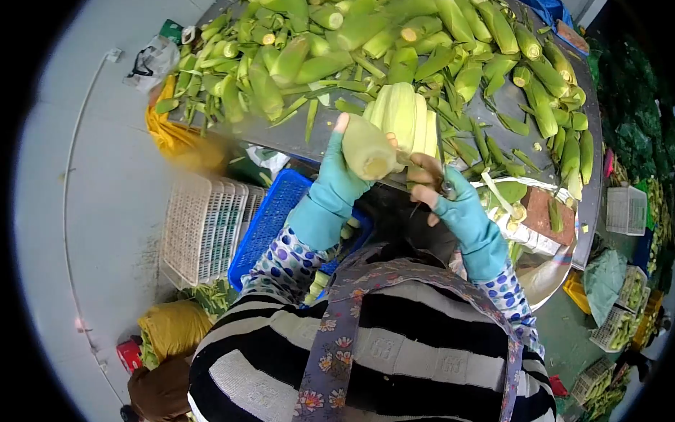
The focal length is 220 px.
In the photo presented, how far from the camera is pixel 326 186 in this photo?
33.7 centimetres

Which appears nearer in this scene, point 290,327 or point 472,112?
point 290,327

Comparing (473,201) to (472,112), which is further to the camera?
(472,112)

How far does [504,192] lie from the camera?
0.436m

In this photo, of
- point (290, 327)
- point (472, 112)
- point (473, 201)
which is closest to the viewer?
point (290, 327)

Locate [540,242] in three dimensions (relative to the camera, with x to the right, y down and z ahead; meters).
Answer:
(0.616, 0.099, 0.459)

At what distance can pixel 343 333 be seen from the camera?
164 millimetres

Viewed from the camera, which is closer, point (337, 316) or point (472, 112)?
point (337, 316)

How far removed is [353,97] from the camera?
59.8 centimetres

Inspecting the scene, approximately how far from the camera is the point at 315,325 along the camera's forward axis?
176 mm

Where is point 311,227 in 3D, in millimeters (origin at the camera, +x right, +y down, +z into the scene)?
(-41, 26, 343)

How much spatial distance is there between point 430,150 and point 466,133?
0.547ft

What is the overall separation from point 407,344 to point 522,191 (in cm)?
53.3

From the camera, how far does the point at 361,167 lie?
11.42 inches

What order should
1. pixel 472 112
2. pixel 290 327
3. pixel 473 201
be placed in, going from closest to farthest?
1. pixel 290 327
2. pixel 473 201
3. pixel 472 112

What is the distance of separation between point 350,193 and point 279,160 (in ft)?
3.677

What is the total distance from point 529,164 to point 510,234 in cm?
21.6

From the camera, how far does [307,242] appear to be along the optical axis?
34.3 cm

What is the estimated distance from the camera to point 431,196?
0.950 ft

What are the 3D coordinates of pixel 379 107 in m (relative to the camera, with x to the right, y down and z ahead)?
(0.093, -0.237, 0.464)

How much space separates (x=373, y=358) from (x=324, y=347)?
0.040 meters

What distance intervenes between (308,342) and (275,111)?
67.4 cm

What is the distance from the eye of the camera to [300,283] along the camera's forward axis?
350 millimetres
